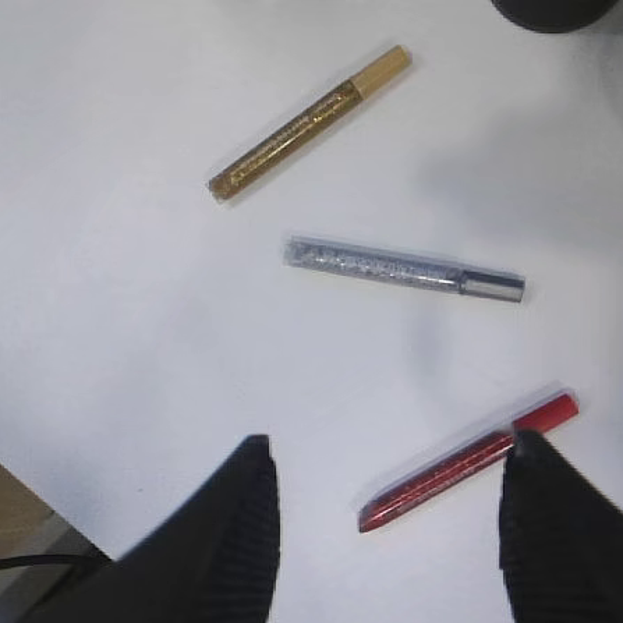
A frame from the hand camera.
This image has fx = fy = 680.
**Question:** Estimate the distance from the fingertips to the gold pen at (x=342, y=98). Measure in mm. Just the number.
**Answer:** 285

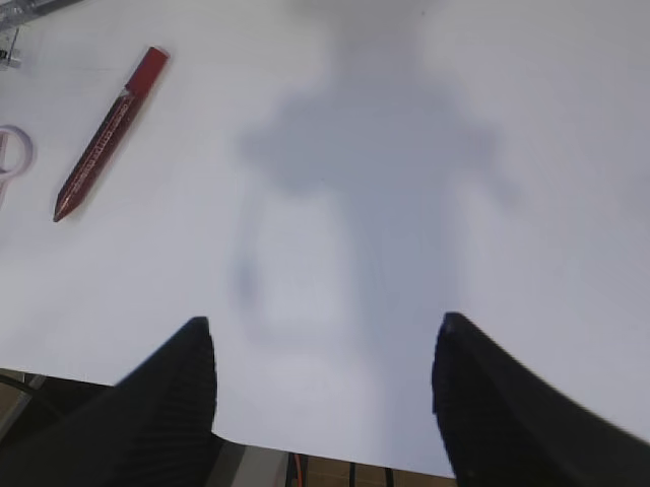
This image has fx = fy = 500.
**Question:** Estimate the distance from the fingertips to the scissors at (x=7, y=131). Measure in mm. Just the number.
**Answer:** 310

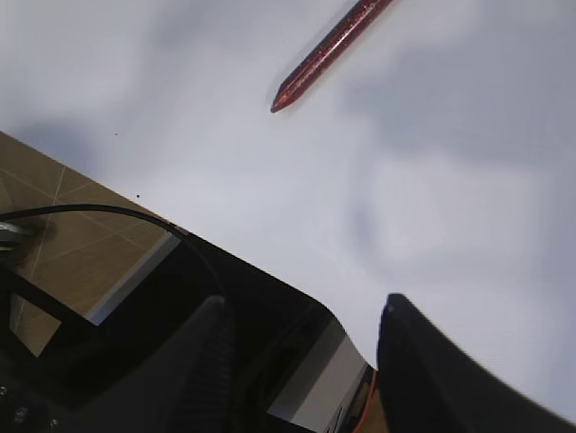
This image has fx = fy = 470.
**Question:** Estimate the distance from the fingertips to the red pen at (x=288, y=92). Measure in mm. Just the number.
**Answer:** 203

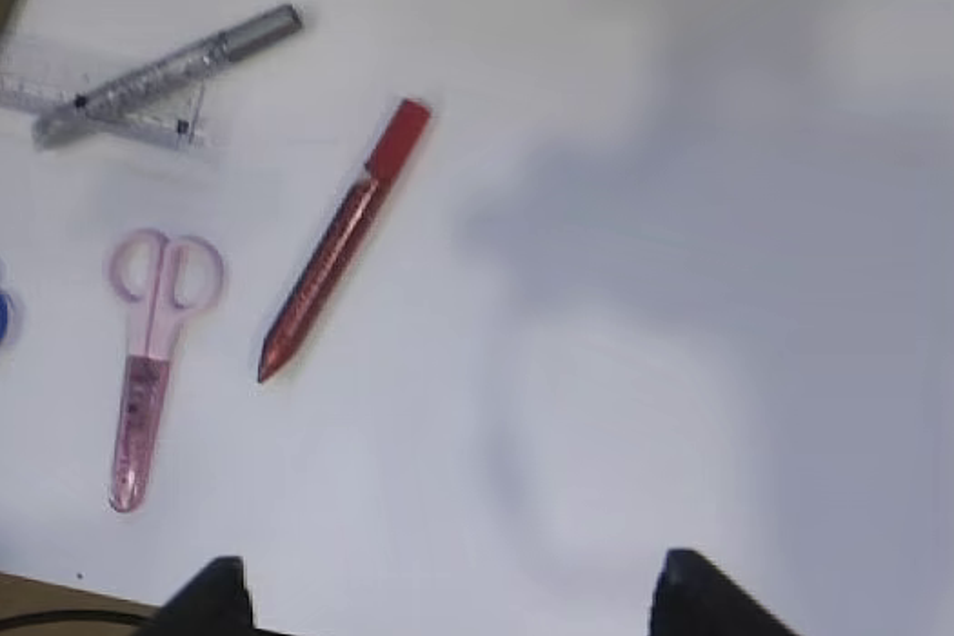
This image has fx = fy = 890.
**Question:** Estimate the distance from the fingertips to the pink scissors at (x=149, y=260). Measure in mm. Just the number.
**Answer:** 306

